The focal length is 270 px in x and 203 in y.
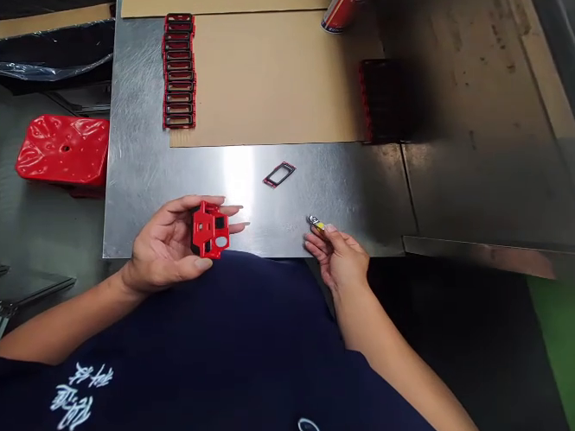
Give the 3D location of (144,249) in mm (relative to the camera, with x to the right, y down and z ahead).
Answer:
(-128, 45, 238)

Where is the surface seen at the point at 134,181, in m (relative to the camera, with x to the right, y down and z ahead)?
(-0.286, -0.080, 0.469)

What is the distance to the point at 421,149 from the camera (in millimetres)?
552

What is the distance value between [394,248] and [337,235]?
147 millimetres

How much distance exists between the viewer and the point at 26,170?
0.69 meters

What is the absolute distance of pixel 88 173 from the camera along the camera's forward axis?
754 mm

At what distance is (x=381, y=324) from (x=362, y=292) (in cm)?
5.1

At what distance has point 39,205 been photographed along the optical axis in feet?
3.84

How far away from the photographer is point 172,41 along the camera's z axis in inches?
17.80

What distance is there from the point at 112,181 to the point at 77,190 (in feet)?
3.43

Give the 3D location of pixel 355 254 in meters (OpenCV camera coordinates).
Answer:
(0.096, 0.075, 0.497)

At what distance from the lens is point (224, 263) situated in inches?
15.21

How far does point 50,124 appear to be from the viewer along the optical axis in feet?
2.25

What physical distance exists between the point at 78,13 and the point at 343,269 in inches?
45.18

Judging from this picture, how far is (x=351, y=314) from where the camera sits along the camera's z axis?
460mm

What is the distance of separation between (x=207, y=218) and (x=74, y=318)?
194 mm

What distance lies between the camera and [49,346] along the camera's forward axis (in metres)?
0.23
